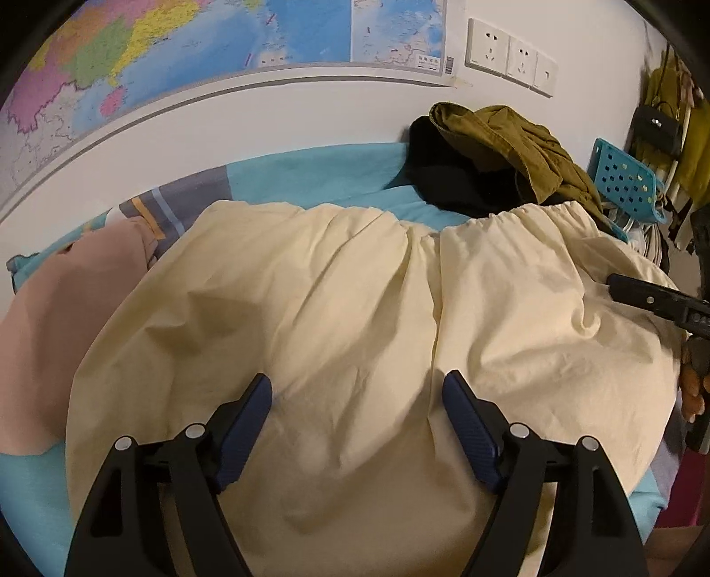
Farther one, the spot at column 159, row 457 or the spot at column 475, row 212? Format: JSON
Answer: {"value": "spot at column 475, row 212"}
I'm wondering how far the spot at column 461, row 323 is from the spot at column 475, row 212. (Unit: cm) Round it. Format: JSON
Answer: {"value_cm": 20}
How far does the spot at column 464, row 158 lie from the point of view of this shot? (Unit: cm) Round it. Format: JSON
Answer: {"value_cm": 28}
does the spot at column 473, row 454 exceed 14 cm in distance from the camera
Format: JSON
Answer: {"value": false}
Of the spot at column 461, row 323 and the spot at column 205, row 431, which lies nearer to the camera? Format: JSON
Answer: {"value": "spot at column 205, row 431"}
